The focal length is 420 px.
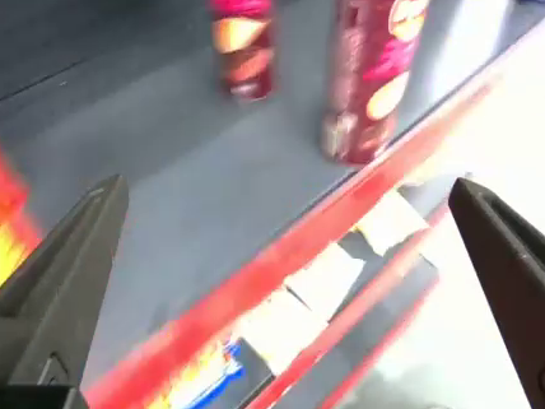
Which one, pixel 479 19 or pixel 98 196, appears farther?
pixel 479 19

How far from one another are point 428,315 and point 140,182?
1125 mm

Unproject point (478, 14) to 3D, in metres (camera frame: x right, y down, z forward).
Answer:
(0.281, -0.259, 0.570)

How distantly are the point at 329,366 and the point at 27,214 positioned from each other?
91.1 centimetres

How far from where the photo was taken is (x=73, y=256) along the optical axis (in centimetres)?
9.0

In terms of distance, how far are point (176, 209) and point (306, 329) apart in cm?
42.8

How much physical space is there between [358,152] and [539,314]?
0.316m

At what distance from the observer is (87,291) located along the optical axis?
0.096m

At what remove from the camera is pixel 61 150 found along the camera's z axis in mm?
436

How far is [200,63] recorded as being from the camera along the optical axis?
525 millimetres

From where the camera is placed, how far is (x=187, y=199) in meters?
0.384

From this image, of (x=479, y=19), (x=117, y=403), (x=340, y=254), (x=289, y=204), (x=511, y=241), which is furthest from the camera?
(x=340, y=254)

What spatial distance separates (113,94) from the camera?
49.5 cm

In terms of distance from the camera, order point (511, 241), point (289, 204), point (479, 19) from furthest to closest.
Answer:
1. point (479, 19)
2. point (289, 204)
3. point (511, 241)

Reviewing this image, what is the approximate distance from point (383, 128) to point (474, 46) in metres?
0.241

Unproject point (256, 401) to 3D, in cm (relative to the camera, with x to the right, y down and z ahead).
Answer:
(-2.5, 32.2, 66.5)

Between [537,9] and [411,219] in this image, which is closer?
[537,9]

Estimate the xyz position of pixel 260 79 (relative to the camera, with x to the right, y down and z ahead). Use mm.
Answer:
(-13, -136, 455)

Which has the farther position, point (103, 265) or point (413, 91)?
point (413, 91)

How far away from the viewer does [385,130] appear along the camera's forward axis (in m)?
0.384

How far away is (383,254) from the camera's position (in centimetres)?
82.6

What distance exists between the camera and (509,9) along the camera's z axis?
575 millimetres

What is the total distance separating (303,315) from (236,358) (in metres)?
0.138
